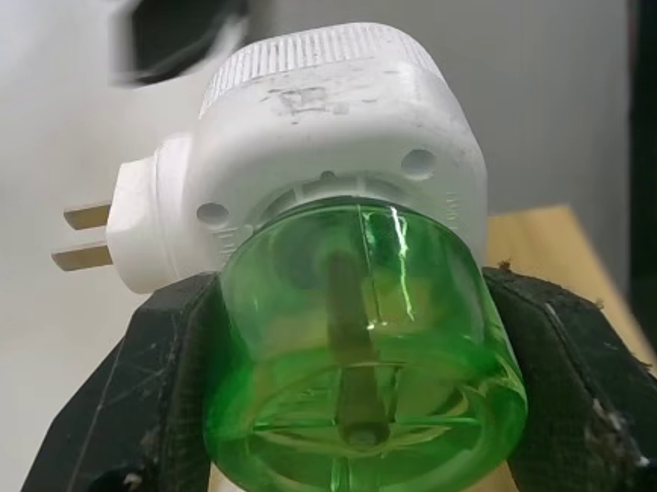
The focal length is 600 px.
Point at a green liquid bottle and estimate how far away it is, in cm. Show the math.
Position in the image: (367, 395)
Edges: (218, 340), (520, 377)
Size in pixels = √((520 - 218)² + (377 - 340)²) = 304 px
Actual size ≈ 3.8 cm
Depth = focal length · actual size / size in pixels = 600 · 3.8 / 304 = 7.5 cm
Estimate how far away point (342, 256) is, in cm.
7.7
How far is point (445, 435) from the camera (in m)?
0.076
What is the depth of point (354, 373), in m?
0.068
